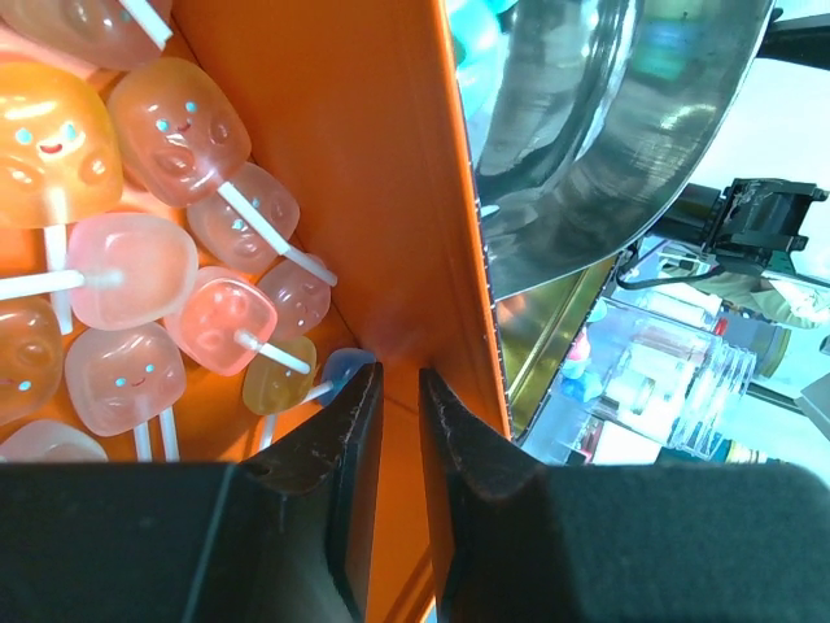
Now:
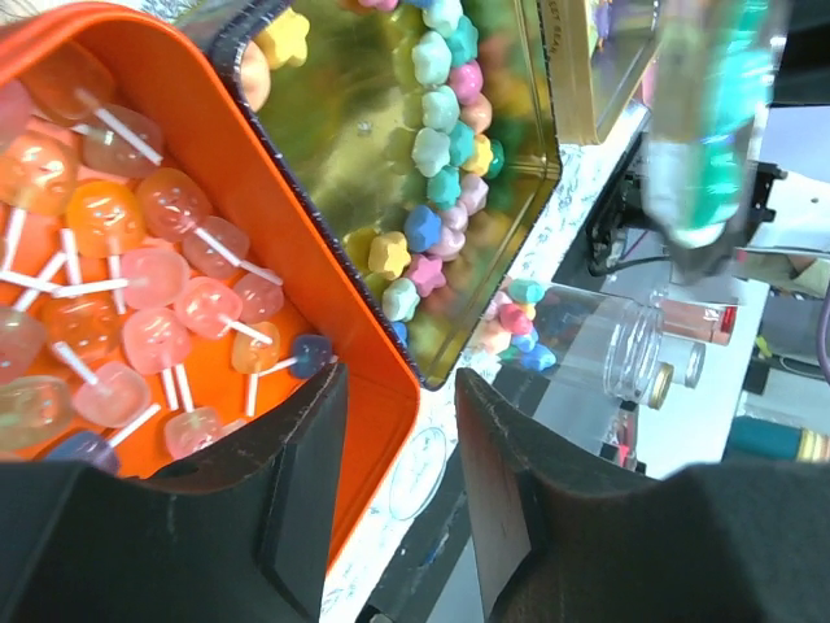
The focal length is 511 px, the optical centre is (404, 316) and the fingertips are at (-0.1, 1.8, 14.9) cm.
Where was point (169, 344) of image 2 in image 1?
[151, 384]
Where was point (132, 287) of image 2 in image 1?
[91, 288]
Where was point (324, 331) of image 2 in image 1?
[370, 344]
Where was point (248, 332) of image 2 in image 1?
[277, 357]
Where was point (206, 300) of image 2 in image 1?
[220, 307]
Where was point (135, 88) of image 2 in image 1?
out of view
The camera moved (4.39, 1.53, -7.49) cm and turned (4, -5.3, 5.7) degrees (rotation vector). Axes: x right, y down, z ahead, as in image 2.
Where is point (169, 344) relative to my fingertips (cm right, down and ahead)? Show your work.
In image 1: (151, 384)
Lens distortion: small
Corrected for the turn = (151, 384) rotated by (-4, 5.3, -5.7) degrees = (214, 439)
Disparity in y = 439 - 344 = 95 px
Pixels from centre = 439 - 316 = 123 px
Depth = (focal length × move down - pixels from centre × move ahead) / disparity = (511 × 1.53 - 123 × (-7.49)) / 95 = (781.83 - (-921.27)) / 95 = 1703.1 / 95 = 17.9 cm
Right of the camera = (x - centre x) × depth / focal length = (169 - 404) × 17.9 / 511 = -8.2 cm
Down from the camera = (y - centre y) × depth / focal length = (344 - 316) × 17.9 / 511 = 1.0 cm
From the fingertips = (right, down, depth) - fingertips = (-8.2, 1.0, 17.9) - (-0.1, 1.8, 14.9) = (-8.1, -0.8, 3.0) cm
Between the fingers? no
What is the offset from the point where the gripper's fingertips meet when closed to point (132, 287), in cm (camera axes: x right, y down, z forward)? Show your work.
In image 1: (91, 288)
Lens distortion: small
Corrected for the turn = (91, 288) rotated by (-4, 5.3, -5.7) degrees = (153, 352)
Disparity in y = 352 - 287 = 65 px
Pixels from centre = 352 - 316 = 36 px
Depth = (focal length × move down - pixels from centre × move ahead) / disparity = (511 × 1.53 - 36 × (-7.49)) / 65 = (781.83 - (-269.64)) / 65 = 1051.47 / 65 = 16.2 cm
Right of the camera = (x - centre x) × depth / focal length = (132 - 404) × 16.2 / 511 = -8.6 cm
Down from the camera = (y - centre y) × depth / focal length = (287 - 316) × 16.2 / 511 = -0.9 cm
From the fingertips = (right, down, depth) - fingertips = (-8.6, -0.9, 16.2) - (-0.1, 1.8, 14.9) = (-8.5, -2.7, 1.3) cm
Between the fingers? no
